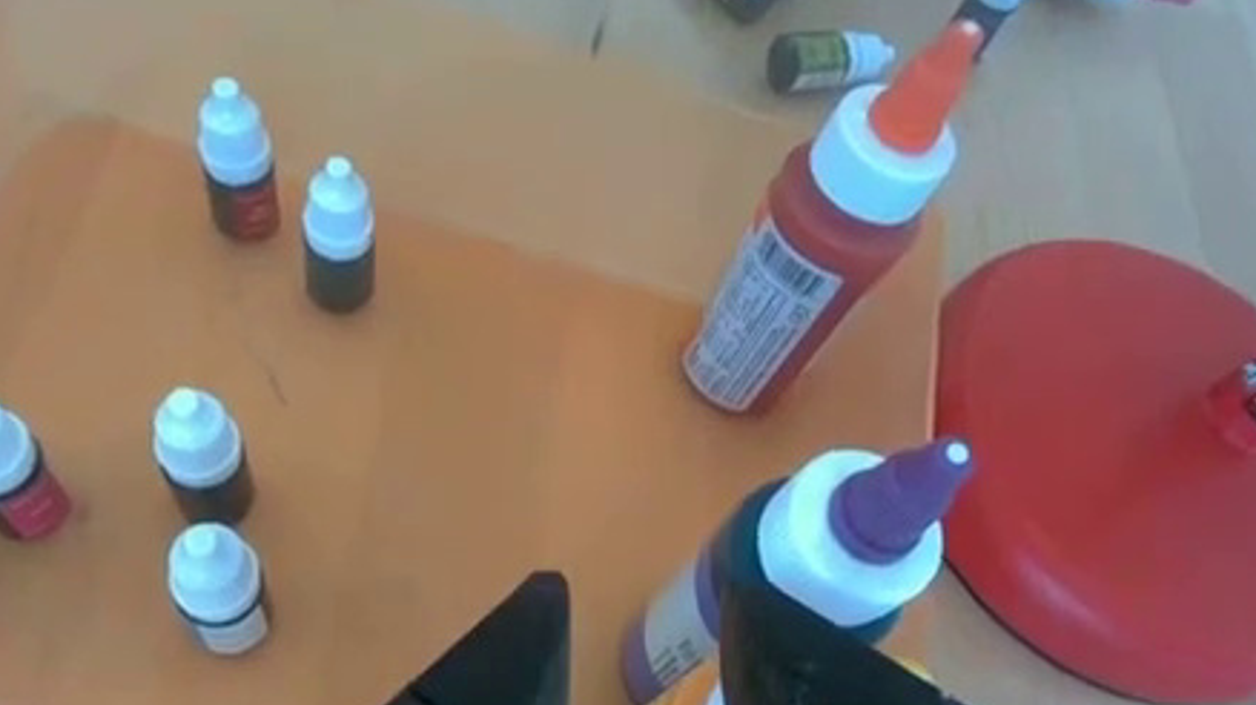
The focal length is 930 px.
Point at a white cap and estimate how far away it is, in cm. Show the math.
Position in the image: (230, 130)
Edges: (235, 81), (235, 184)
Span in pixels = 184 - 81 = 103 px
True span ≈ 2.5 cm
Depth = focal length × true span / span in pixels = 930 × 2.5 / 103 = 22.6 cm
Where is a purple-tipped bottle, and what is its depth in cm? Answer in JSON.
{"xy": [841, 523], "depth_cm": 14.3}
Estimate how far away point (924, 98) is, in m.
0.182
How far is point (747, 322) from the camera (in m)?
0.236
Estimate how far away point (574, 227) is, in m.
0.291
